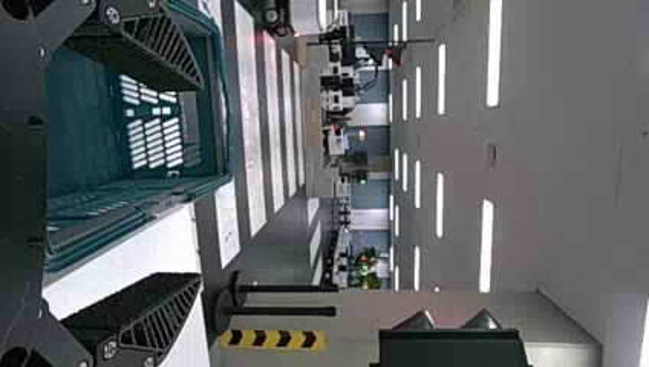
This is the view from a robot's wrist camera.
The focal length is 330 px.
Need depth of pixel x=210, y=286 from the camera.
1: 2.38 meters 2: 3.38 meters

1: 2.38 meters

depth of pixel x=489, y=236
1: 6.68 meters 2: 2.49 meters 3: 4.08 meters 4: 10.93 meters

3: 4.08 meters

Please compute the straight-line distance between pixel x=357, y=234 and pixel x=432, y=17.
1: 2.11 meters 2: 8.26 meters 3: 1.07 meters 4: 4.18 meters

2: 8.26 meters

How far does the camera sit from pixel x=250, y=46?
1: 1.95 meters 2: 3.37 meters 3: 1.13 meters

2: 3.37 meters

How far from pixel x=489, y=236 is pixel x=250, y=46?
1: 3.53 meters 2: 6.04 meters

1: 3.53 meters

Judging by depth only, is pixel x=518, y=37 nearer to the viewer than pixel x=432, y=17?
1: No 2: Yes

2: Yes

